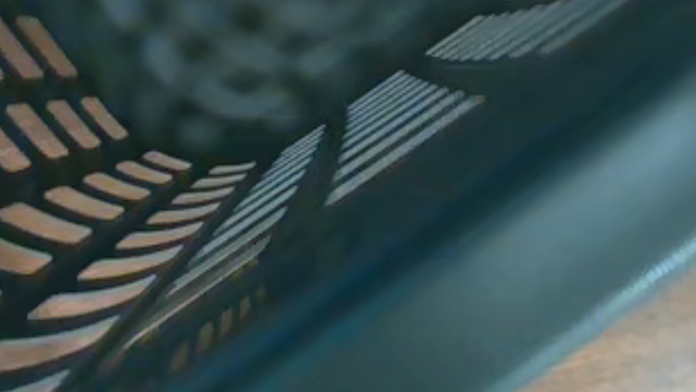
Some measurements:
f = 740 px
**Question:** In this picture, how far from the camera is the spot at pixel (245, 89), in millimeters? A rough figure will do. Tell me briefly.
**Answer:** I'd estimate 318mm.

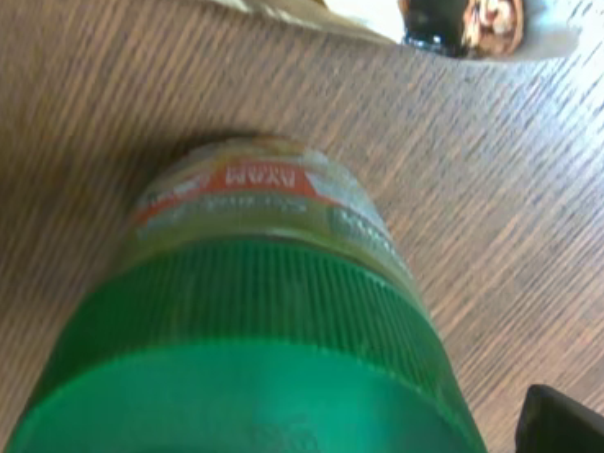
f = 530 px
**Question:** In this picture, how far from the camera is the spot at pixel (203, 116), in millimeters? A rough figure will do. Tell me briefly.
**Answer:** I'd estimate 128mm.

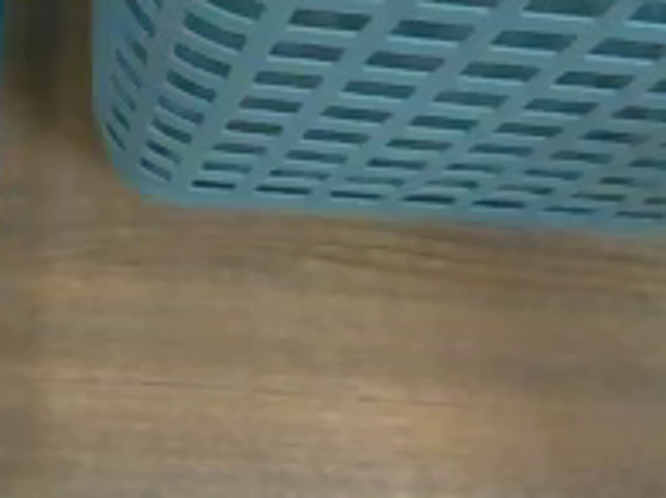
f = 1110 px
**Question:** In this picture, how far from the camera is the spot at pixel (39, 127), in millimeters? A rough figure will do. Tell me briefly.
**Answer:** I'd estimate 563mm.

